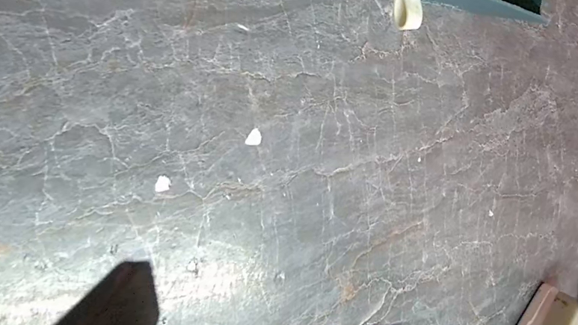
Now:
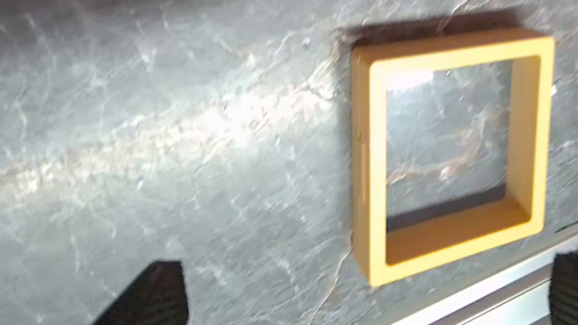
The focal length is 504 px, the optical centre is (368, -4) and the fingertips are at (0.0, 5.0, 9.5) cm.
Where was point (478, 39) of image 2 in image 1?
out of view
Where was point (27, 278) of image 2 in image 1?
out of view
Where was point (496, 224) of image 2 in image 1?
out of view
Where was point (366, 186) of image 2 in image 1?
out of view
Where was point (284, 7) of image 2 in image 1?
[257, 320]
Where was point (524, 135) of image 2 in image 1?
out of view
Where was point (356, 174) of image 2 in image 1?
out of view
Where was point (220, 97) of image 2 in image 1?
out of view
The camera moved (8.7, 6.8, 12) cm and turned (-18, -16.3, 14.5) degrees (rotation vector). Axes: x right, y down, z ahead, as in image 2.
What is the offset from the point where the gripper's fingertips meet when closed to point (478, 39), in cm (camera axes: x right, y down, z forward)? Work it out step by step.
Same point in image 1: out of view, so can't triangulate
Depth ≈ 21.5 cm
Right of the camera = (x − centre x) × depth / focal length = (478 − 368) × 21.5 / 504 = 4.7 cm
Down from the camera = (y − centre y) × depth / focal length = (39 − (-4)) × 21.5 / 504 = 1.8 cm
Offset = (right, down, depth) − fingertips = (4.7, 1.8, 21.5) − (0.0, 5.0, 9.5) = (4.7, -3.2, 12.0) cm
Between the fingers? no
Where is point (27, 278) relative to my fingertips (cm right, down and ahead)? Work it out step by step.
Same point in image 1: out of view, so can't triangulate
Depth ≈ 17.0 cm
Right of the camera ≈ -11.6 cm
Down from the camera ≈ 8.9 cm
Offset = (right, down, depth) − fingertips = (-11.6, 8.9, 17.0) − (0.0, 5.0, 9.5) = (-11.6, 3.9, 7.5) cm
Between the fingers? no
